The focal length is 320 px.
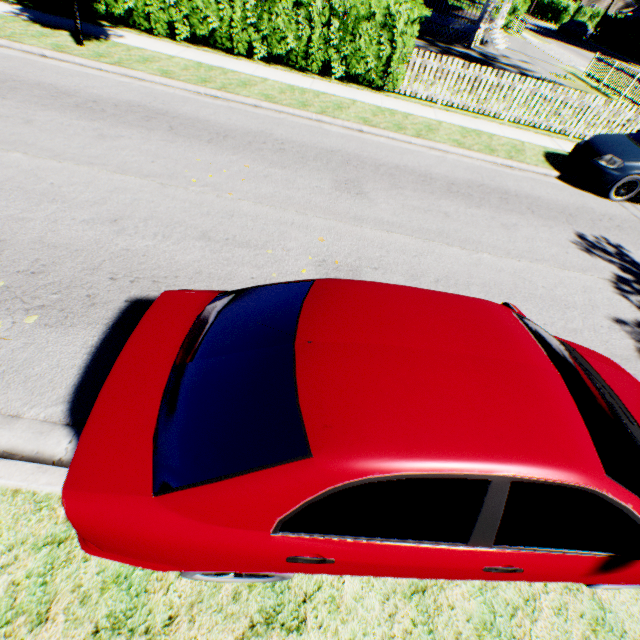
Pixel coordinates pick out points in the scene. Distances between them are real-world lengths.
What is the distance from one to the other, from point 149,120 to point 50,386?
20.2 ft

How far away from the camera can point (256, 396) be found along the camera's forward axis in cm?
170

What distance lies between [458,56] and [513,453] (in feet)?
79.2

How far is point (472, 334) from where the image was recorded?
6.84 feet

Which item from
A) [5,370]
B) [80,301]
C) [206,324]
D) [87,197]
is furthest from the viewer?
[87,197]

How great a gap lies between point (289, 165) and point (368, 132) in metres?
3.21

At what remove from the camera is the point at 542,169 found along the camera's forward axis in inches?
345

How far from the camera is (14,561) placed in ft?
7.07

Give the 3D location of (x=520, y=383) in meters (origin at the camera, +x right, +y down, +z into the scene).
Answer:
(1.18, 0.37, 1.88)

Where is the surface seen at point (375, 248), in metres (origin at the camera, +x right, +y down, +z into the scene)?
(0.92, -1.18, 5.28)

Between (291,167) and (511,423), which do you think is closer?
(511,423)

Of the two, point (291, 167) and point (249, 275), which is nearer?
point (249, 275)

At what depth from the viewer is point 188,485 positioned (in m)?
1.53

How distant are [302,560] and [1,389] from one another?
3167mm

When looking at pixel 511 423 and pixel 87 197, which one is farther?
pixel 87 197

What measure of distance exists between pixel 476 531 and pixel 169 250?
4.49 meters

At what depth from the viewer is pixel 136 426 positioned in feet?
5.74

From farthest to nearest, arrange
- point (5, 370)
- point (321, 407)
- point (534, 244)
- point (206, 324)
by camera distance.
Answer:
point (534, 244) > point (5, 370) > point (206, 324) > point (321, 407)

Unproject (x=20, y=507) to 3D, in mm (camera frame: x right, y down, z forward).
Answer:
(-2186, 1369, 2336)

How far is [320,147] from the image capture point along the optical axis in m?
7.39

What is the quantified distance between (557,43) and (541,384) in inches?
2010

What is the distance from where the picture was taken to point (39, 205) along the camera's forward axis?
4.51 m

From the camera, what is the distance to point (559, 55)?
2736 centimetres
